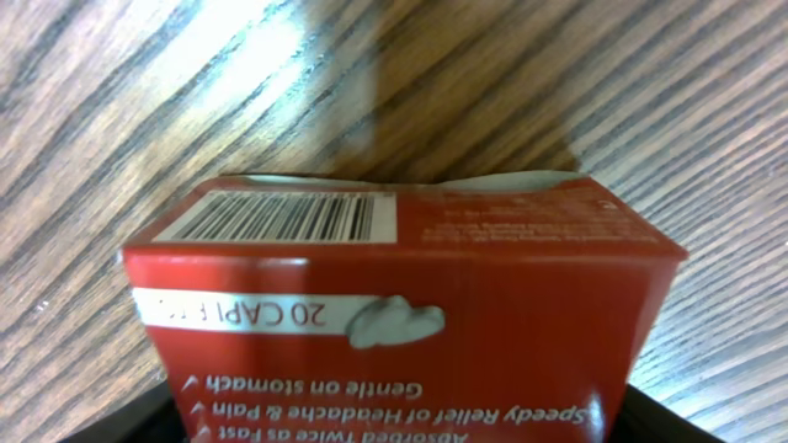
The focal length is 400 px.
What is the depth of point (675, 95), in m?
0.070
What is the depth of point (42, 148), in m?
0.073
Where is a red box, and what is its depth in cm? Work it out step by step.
Pixel: (371, 313)
Endpoints: (139, 312), (658, 305)
Apparent size = √((658 − 139)² + (312 − 305)²) = 519 px
Actual size ≈ 6.8 cm
Distance = focal length × actual size / apparent size = 400 × 6.8 / 519 = 5.2 cm
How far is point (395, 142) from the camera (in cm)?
7.3
